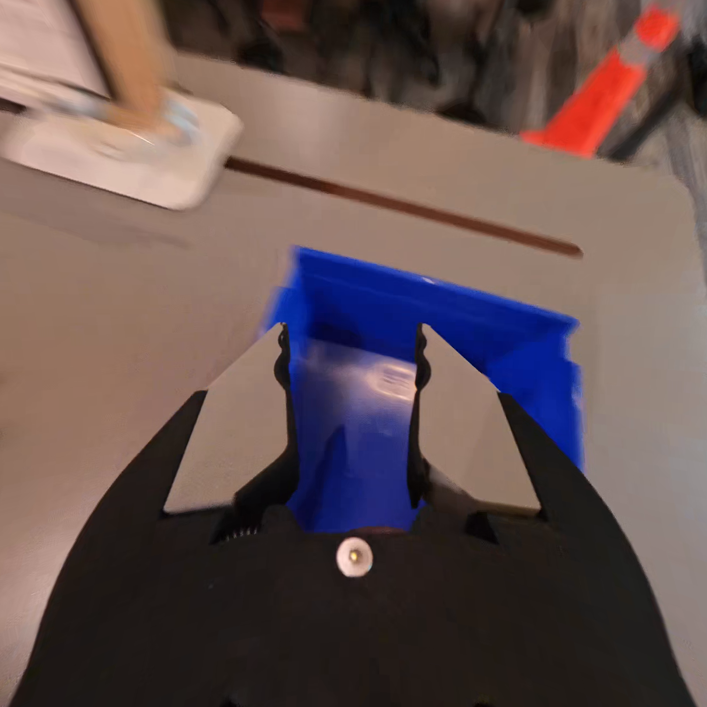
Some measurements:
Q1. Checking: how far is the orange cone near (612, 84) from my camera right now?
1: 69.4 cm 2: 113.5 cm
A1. 2

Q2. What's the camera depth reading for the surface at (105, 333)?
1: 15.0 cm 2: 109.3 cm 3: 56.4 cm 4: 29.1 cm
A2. 4

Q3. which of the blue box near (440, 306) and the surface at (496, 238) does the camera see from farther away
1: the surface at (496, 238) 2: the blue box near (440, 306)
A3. 1

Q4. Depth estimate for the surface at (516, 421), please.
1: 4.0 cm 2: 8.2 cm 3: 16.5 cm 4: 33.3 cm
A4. 2

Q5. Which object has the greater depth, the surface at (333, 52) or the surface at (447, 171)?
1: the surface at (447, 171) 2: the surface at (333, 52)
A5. 2

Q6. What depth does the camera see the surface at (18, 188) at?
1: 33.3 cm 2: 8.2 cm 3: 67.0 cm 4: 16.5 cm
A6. 1

